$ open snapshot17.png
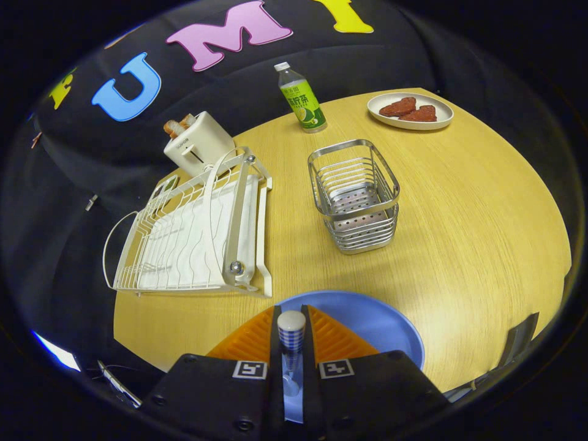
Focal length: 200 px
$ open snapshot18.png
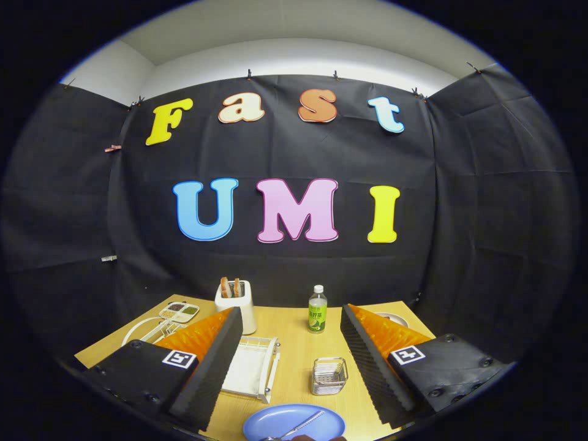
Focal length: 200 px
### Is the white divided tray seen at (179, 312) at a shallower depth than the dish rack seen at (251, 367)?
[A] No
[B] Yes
[A] No

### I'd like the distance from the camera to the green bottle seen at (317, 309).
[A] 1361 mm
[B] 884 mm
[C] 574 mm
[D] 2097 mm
[C] 574 mm

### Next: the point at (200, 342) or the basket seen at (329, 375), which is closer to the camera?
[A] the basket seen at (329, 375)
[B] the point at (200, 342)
[B] the point at (200, 342)

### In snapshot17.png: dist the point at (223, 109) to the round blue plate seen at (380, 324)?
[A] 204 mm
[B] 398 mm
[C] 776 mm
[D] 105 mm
[C] 776 mm

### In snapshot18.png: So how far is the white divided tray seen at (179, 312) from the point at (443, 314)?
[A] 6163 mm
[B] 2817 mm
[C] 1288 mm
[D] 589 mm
[C] 1288 mm

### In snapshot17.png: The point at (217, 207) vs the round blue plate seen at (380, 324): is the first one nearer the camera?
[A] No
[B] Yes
[A] No

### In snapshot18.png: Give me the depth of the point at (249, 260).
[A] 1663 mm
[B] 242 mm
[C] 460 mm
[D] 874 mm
[D] 874 mm

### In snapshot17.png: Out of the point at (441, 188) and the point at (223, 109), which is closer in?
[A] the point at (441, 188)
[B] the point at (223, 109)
[A] the point at (441, 188)

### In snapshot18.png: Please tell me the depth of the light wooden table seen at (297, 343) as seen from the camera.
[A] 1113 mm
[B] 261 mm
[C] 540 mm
[C] 540 mm

